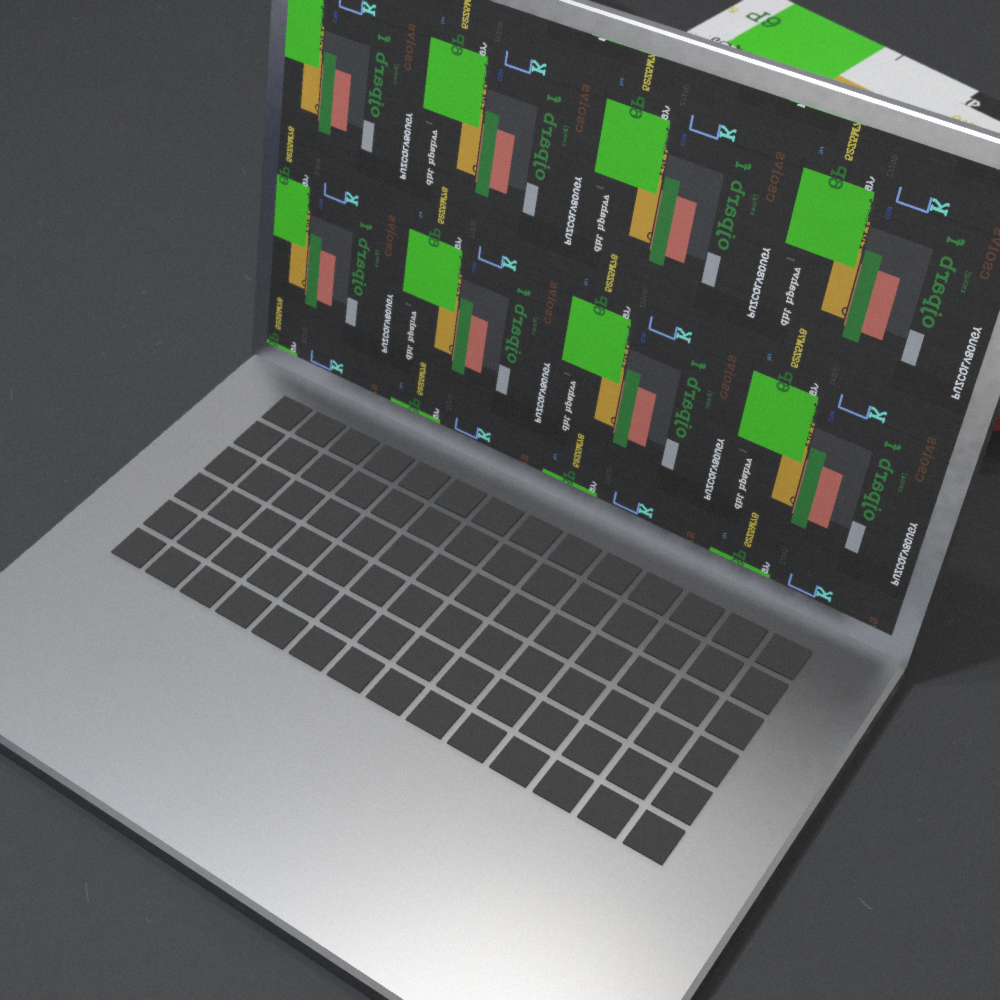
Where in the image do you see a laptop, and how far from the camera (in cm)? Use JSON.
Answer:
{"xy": [530, 500], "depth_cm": 68.6}

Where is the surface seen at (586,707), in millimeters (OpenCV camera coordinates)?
(32, 77, 611)

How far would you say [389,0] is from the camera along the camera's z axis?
635mm

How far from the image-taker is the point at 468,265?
664 millimetres

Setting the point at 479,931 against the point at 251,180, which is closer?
the point at 479,931

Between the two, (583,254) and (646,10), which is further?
(646,10)

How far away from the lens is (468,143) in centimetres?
64.0

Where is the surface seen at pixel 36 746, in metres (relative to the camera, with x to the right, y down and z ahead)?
(-0.172, 0.092, 0.609)

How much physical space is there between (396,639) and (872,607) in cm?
18.2

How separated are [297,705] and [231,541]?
90 mm

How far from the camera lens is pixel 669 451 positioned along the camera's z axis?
644 mm

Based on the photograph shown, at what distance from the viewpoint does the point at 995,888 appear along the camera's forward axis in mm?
568

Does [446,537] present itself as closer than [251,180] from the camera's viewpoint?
Yes

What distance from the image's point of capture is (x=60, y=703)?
0.622m

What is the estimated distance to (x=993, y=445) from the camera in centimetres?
71.5

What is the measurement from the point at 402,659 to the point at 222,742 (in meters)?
0.075

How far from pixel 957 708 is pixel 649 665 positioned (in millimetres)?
118

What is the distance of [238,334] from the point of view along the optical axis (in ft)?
2.570
